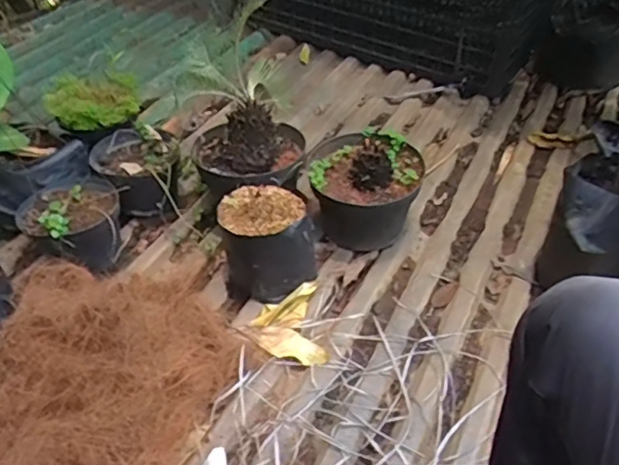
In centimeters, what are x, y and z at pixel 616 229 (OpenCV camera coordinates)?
(48.1, -0.5, 92.3)

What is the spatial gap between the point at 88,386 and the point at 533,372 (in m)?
0.591

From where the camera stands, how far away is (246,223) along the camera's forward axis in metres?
0.984

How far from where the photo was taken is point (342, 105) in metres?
1.602

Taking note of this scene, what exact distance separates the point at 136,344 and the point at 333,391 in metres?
0.296

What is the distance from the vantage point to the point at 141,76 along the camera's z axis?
166.1 cm

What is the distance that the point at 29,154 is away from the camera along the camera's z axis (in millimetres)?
1182

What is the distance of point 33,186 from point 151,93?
605mm

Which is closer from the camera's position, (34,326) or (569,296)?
(569,296)

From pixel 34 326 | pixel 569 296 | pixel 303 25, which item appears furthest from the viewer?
pixel 303 25

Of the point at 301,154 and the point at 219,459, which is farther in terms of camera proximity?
the point at 301,154

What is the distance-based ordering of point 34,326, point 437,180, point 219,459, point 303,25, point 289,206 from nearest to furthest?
point 219,459 → point 34,326 → point 289,206 → point 437,180 → point 303,25

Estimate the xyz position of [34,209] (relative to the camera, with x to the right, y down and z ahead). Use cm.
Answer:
(-48.3, -4.1, 105.9)

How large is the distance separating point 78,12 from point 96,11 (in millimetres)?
69

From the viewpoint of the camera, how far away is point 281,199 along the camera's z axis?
1.017m

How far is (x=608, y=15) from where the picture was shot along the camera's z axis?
1.668 metres

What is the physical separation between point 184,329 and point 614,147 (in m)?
0.825

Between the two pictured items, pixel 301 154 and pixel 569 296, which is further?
pixel 301 154

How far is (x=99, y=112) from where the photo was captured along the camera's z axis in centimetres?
117.8

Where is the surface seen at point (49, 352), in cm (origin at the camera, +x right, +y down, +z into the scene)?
(-36.1, 16.7, 82.9)

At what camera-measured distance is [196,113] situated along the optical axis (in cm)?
148.4

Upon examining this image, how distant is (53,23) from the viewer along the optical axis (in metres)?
1.916

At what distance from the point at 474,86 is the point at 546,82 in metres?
0.233
